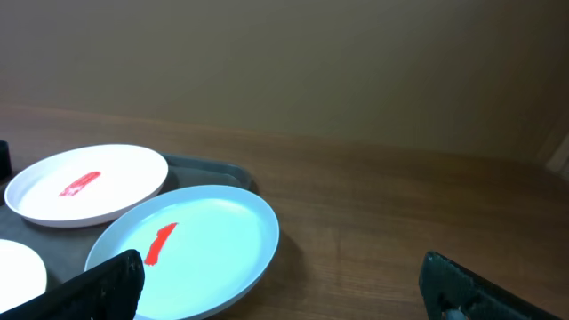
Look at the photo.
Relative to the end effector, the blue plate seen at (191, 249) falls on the left.
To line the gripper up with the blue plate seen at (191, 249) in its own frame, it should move 97 millimetres left and 142 millimetres down.
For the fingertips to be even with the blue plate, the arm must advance 165 millimetres.
